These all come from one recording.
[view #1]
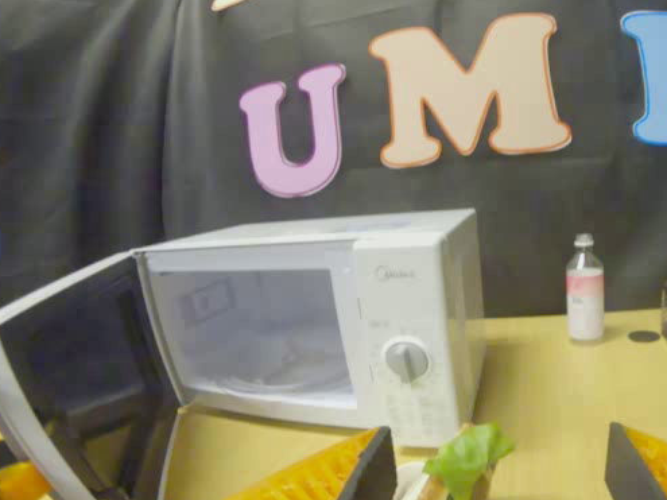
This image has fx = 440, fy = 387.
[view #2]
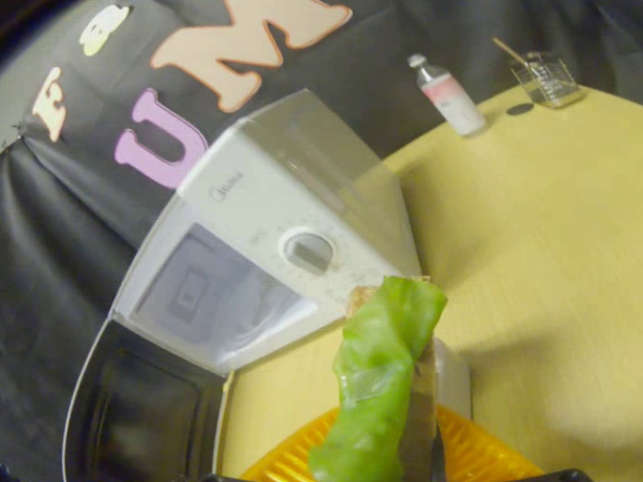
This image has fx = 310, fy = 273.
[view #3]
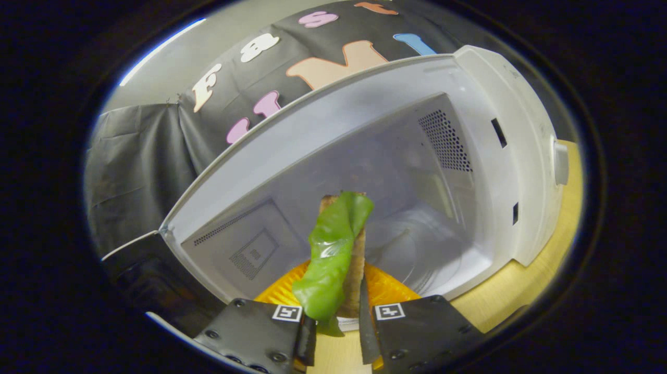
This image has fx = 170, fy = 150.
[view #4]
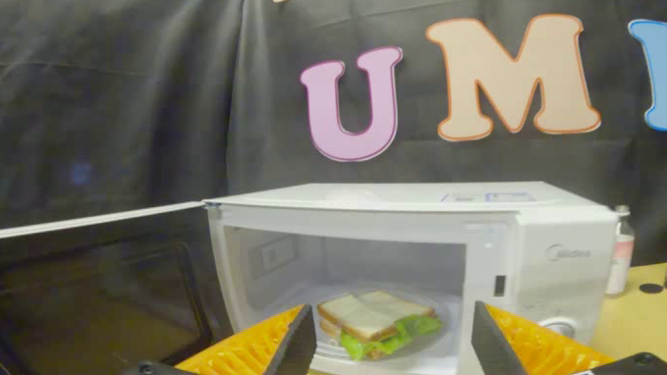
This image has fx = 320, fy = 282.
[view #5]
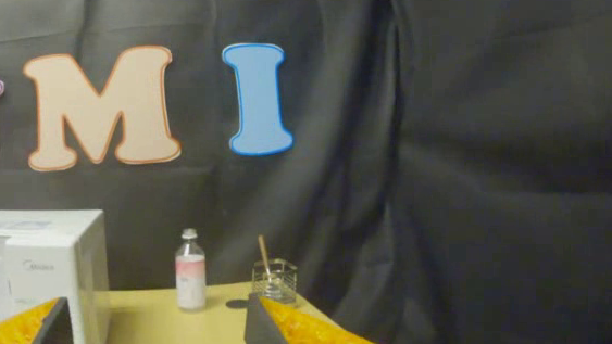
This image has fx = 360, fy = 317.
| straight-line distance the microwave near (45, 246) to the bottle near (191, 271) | 15.4 inches |
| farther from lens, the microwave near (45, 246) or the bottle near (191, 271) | the bottle |
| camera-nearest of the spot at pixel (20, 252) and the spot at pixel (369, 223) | the spot at pixel (20, 252) |
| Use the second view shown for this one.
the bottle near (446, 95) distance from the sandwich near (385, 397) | 20.2 inches |
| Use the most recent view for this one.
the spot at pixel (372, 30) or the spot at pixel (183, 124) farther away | the spot at pixel (372, 30) |
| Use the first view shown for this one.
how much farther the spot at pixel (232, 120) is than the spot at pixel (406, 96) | 9.0 inches |
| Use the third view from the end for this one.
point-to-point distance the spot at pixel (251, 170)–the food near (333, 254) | 2.8 inches |
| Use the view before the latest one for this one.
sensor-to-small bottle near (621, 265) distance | 14.6 inches |
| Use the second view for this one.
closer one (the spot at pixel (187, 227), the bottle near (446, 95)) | the spot at pixel (187, 227) |
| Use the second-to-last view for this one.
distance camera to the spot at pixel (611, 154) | 17.9 inches |
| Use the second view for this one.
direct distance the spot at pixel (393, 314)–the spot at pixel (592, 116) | 17.9 inches |
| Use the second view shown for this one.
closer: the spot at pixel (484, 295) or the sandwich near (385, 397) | the sandwich near (385, 397) |
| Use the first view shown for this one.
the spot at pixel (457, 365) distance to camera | 15.6 inches |
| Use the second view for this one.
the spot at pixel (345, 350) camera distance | 3.9 inches |
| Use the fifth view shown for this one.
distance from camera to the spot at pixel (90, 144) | 25.8 inches |
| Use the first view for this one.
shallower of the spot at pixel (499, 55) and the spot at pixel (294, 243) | the spot at pixel (294, 243) |
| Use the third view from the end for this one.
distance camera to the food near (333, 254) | 3.6 inches |
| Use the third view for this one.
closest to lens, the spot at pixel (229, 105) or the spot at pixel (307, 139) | the spot at pixel (307, 139) |
